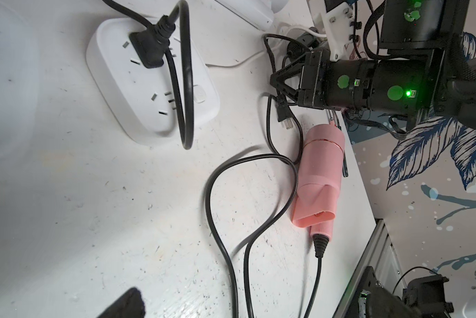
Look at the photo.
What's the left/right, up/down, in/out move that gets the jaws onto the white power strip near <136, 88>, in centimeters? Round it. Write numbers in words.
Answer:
left: nine centimetres, up: five centimetres, forward: thirteen centimetres
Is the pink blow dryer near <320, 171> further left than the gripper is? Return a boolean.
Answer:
false
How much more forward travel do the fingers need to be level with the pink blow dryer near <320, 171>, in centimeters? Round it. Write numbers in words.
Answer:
twenty-three centimetres
